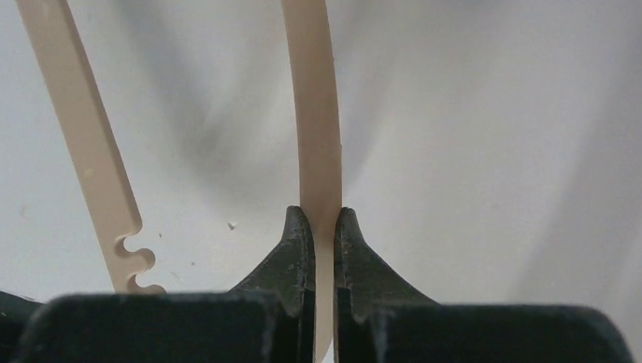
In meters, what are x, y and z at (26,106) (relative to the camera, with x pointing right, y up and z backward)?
(-0.134, 0.034, -0.184)

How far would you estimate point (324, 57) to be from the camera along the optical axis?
142mm

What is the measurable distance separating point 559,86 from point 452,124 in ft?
0.24

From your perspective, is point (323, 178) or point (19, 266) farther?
point (19, 266)

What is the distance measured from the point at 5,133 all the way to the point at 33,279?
0.233 ft

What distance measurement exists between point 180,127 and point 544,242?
0.749 ft

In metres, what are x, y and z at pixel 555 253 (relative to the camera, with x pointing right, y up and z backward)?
(0.152, -0.047, -0.257)

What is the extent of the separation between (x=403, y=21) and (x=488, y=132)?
0.08 m

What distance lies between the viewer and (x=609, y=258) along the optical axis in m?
0.27

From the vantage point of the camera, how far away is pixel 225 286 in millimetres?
218

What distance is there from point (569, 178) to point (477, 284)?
89mm

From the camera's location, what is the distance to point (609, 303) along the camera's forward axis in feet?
0.90

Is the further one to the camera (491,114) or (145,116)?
(491,114)

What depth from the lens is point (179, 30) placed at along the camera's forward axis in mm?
191

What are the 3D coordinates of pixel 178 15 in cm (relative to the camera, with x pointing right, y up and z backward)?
(-6.7, 7.9, -18.9)

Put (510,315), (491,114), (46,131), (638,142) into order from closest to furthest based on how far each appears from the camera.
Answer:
(510,315), (46,131), (491,114), (638,142)

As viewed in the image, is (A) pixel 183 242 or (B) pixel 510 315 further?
(A) pixel 183 242

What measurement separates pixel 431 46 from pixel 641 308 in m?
0.24

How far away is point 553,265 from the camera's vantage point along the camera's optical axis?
259 millimetres

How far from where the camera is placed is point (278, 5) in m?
0.20

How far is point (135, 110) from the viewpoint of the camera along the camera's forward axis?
19.3cm

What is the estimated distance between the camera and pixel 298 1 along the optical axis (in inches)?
5.58

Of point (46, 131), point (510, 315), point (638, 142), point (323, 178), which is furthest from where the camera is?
point (638, 142)
